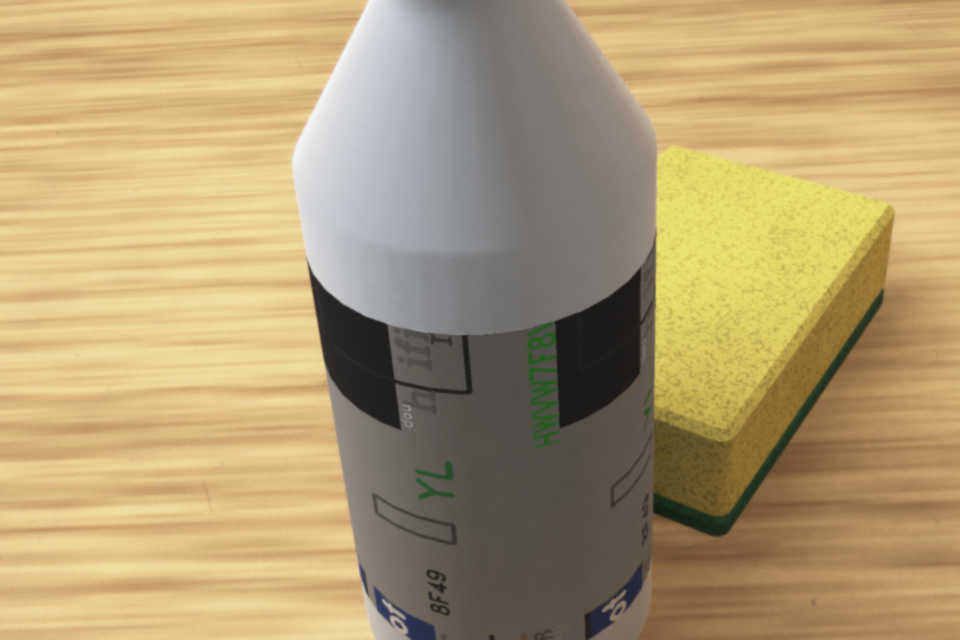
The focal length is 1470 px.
Operator: How much distance separates the camera from the spot at [339, 222] in centimetres?
Robot: 24.9
Operator: how far is it the spot at [152, 546] to the spot at [339, 222]
Give it in centimetres.
Robot: 14.3
Operator: between the spot at [480, 621] and the spot at [719, 163] which is further from camera
Robot: spot at [719, 163]
Operator: Tell me the distance from the viewpoint to the spot at [395, 185]. Give it in centimetres.
Robot: 24.3
Operator: What is the depth value of the spot at [152, 546] in centimetres?
Robot: 35.9
Operator: What distance separates the spot at [134, 363] from the camera in centimetres?
Robot: 41.5
Operator: what depth is the spot at [800, 97] at
Give it in centimetres.
Robot: 50.6
Operator: How far apart are the spot at [800, 97] and the spot at [480, 621] in real space, point to point in centimetres?
Robot: 27.2
